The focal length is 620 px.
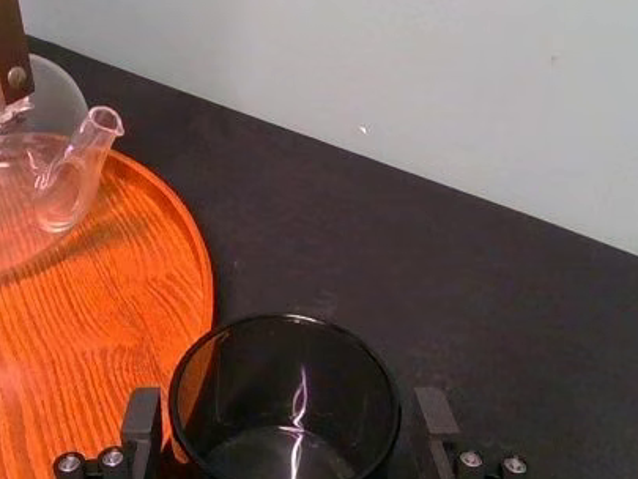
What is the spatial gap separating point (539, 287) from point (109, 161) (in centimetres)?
24.4

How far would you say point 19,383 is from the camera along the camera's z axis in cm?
23.8

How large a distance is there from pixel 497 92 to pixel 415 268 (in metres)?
0.113

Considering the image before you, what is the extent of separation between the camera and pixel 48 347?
25.3 centimetres

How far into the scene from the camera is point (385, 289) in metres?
0.305

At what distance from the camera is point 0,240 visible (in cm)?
26.4

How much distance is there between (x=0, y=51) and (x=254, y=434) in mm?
179

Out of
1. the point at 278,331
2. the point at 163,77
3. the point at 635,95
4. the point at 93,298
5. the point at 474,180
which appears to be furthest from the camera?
the point at 163,77

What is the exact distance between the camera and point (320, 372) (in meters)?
0.203

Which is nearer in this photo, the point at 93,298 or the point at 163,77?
the point at 93,298

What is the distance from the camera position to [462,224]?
13.88 inches

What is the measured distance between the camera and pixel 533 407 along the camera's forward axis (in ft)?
0.835

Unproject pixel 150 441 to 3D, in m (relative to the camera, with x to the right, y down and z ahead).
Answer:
(-0.044, 0.052, 0.159)

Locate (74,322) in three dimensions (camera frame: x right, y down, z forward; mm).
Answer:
(-108, 37, 266)

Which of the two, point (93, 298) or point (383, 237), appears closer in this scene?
point (93, 298)

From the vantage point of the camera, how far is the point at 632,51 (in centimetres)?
30.5

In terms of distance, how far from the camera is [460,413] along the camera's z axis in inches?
9.82

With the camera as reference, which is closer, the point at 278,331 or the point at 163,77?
the point at 278,331

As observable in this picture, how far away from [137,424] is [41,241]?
151mm

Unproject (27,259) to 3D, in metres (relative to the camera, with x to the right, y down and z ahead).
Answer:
(-0.137, 0.009, 0.281)

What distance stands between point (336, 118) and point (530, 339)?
0.202 metres

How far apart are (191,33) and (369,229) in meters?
0.223

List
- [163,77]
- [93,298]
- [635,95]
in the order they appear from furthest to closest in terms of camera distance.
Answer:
[163,77], [635,95], [93,298]
